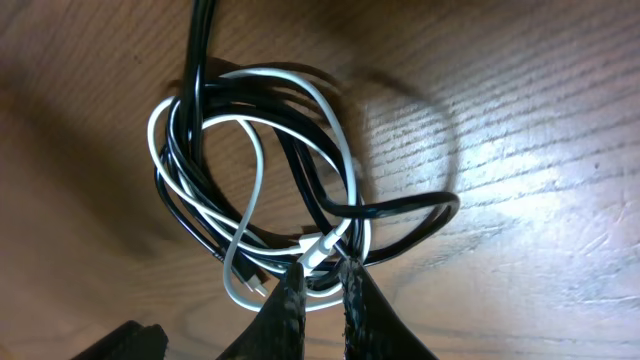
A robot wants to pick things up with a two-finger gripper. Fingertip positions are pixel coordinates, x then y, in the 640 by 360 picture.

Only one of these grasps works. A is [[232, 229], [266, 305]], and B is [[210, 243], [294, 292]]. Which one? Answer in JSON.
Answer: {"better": "B", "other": "blocked"}

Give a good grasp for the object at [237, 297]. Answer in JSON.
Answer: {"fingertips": [[224, 264], [275, 270]]}

